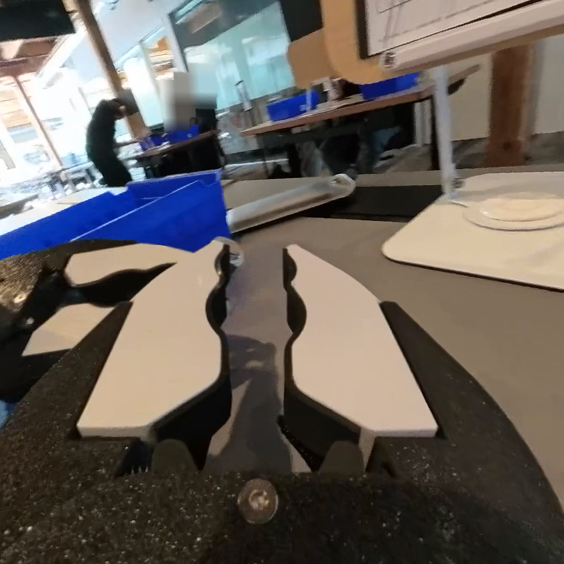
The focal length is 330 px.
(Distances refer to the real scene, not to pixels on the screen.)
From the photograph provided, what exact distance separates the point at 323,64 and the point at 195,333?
2024mm

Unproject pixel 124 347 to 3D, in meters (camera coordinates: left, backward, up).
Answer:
(0.038, -0.077, -0.015)

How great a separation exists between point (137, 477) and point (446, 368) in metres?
0.07

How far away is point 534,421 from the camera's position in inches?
6.42

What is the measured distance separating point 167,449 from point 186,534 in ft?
0.05

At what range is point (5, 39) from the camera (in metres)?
3.71

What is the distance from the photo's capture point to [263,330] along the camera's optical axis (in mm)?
267

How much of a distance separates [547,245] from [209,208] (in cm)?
30.2

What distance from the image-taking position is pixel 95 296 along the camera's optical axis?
0.17 m

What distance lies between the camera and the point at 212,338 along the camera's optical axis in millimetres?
81

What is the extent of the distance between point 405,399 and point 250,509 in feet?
0.12

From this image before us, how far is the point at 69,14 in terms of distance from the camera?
164.50 inches

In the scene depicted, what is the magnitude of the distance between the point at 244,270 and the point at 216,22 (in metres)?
5.66

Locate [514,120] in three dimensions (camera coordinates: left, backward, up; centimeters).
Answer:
(-131.3, -199.8, 93.2)

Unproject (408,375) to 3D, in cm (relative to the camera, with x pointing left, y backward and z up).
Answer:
(-2.7, -7.5, -2.0)

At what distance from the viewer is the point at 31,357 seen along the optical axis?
0.14 meters

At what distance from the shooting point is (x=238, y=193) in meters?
0.69

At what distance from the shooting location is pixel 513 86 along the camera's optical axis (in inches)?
75.73
